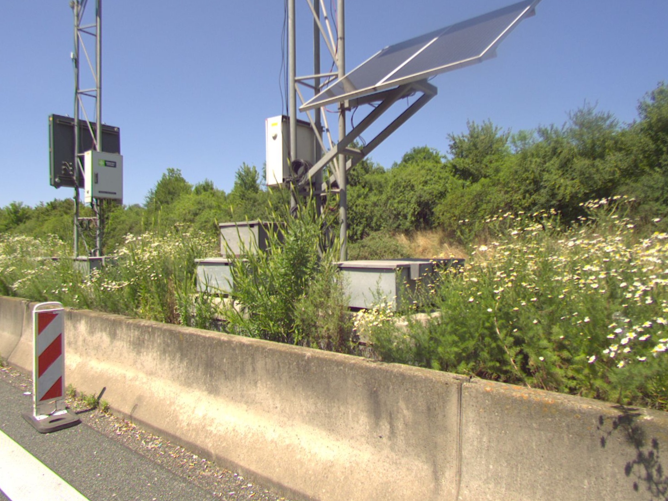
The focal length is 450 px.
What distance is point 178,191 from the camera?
51.2 m

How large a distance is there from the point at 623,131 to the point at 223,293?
26979mm

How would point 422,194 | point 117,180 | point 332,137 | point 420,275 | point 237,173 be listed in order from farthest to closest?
point 237,173 > point 422,194 > point 117,180 > point 332,137 > point 420,275

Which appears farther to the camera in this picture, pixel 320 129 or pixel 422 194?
pixel 422 194

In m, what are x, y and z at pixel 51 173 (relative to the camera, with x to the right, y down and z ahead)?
(-4.42, -1.18, 6.79)

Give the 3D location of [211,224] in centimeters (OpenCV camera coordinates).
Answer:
(-1102, -223, 4008)

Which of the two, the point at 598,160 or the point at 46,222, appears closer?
the point at 598,160

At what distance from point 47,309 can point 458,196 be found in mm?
24916

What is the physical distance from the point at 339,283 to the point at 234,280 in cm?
107

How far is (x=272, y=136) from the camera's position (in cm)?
406

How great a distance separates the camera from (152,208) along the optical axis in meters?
5.53

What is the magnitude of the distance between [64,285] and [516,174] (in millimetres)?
25672

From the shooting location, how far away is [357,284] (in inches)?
124

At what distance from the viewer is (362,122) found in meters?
3.58

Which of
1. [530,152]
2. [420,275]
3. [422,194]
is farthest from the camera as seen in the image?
[422,194]

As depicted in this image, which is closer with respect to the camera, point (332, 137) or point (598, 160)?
point (332, 137)

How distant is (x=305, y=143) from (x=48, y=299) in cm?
383

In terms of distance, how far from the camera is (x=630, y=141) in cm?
2380

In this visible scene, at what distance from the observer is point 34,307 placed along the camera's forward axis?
5585 millimetres

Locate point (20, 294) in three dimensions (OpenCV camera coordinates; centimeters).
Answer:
(-459, 63, 632)

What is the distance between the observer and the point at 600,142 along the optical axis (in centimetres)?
2427

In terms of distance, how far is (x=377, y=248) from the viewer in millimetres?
28460

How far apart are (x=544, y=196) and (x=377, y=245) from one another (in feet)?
31.5
